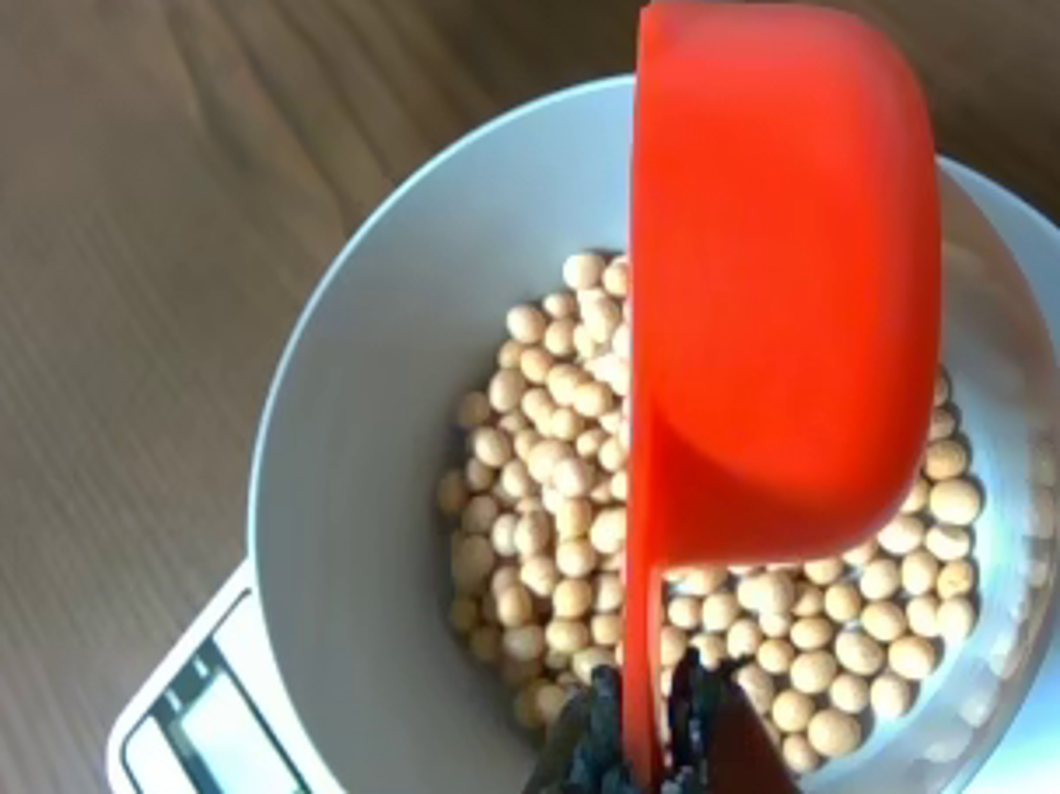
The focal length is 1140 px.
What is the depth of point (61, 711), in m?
0.28
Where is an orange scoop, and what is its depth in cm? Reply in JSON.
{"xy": [785, 243], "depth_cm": 10.1}
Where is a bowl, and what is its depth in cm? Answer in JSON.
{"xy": [512, 204], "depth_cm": 18.8}
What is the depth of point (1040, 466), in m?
0.14
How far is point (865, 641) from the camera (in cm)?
17.4
